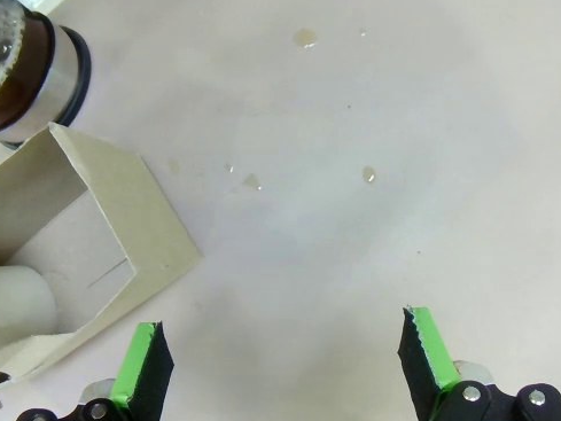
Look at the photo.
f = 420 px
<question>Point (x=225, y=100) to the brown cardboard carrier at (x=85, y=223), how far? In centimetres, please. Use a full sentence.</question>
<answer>The distance separating point (x=225, y=100) and the brown cardboard carrier at (x=85, y=223) is roughly 12.5 cm.</answer>
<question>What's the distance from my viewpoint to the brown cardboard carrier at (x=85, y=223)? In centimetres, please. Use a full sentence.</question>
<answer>Relative to the camera, the brown cardboard carrier at (x=85, y=223) sits at a depth of 26.1 cm.</answer>
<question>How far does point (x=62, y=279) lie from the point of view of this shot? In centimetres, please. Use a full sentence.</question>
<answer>The z-distance from the camera to point (x=62, y=279) is 26.1 cm.</answer>
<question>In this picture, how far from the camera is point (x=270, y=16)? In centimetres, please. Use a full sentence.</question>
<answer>The depth of point (x=270, y=16) is 25.7 cm.</answer>
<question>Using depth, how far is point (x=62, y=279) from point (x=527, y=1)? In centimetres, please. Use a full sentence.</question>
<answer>A straight line from point (x=62, y=279) to point (x=527, y=1) would be 38.5 cm long.</answer>
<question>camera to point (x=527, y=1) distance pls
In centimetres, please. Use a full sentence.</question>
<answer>The z-distance from the camera to point (x=527, y=1) is 23.5 cm.</answer>
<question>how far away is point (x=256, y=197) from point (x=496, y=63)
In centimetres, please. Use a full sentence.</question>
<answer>The straight-line distance between point (x=496, y=63) and point (x=256, y=197) is 18.0 cm.</answer>
